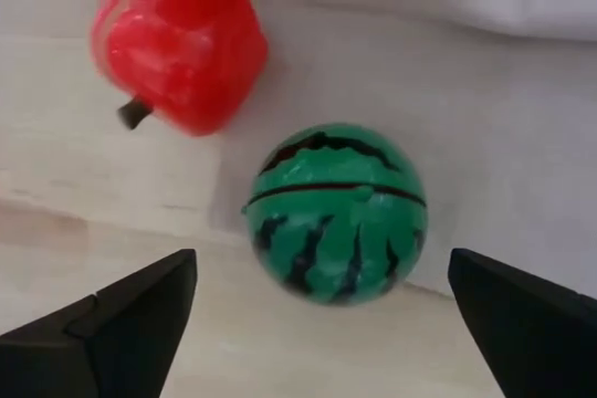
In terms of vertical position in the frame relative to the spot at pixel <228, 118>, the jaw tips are further down.
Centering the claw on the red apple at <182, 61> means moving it 0.05 m to the left and 0.06 m up.
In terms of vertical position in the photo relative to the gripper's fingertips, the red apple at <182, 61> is further up.
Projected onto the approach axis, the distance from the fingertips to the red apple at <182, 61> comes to 0.03 m.
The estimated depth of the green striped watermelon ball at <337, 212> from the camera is 0.10 m.
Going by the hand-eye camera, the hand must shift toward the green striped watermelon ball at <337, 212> up.
